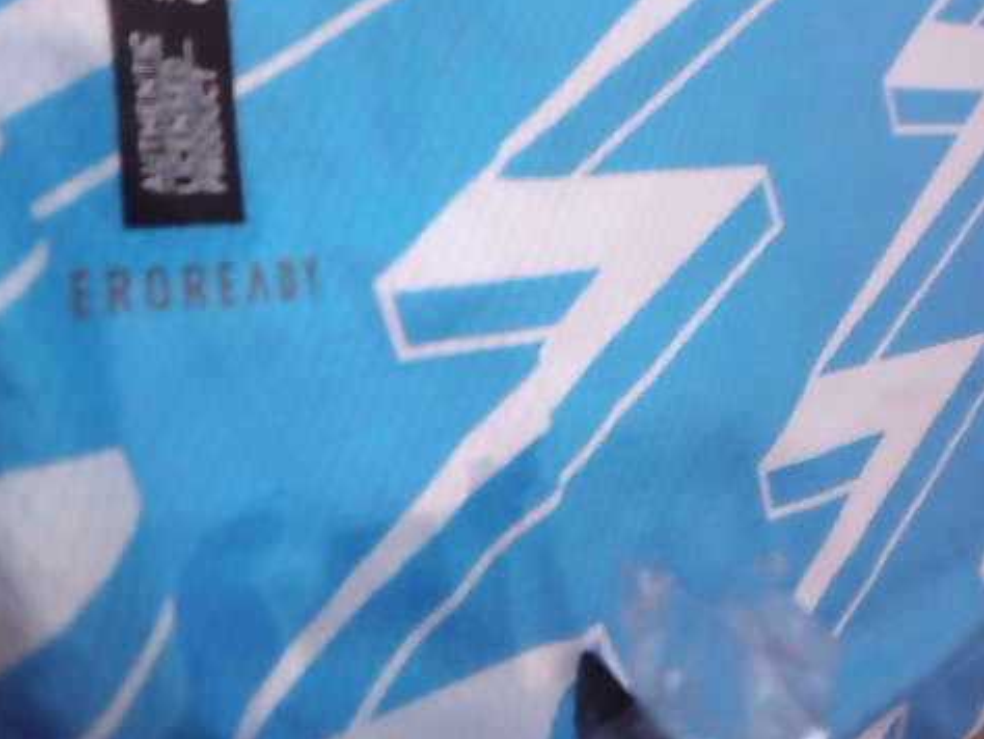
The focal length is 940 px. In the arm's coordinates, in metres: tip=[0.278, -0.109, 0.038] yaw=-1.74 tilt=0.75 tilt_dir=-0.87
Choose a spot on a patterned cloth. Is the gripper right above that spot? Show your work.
Patterned cloth: at (520, 231)
Going straight down, the gripper lands at: (191, 626)
Gap right in the image ≈ 0.051 m
Gap up in the image ≈ 0.053 m
Image right, in the arm's axes = (cos(yaw), sin(yaw)) = (cos(-1.74), sin(-1.74)) = (-0.168, -0.986)
Image up, in the arm's axes = (-sin(yaw), cos(yaw)) = (0.986, -0.168)
Move = gap right × image right + gap up × image up = 0.051 × (-0.168, -0.986) + 0.053 × (0.986, -0.168) = (0.044, -0.059) m
Goal = tip + move = (0.278, -0.109) + (0.044, -0.059) = (0.322, -0.168) m
Distance to move = √(0.044² + (-0.059)²) = 0.074 m
Lined up (within 0.02 m)? 0.074 ≥ 0.02, so no
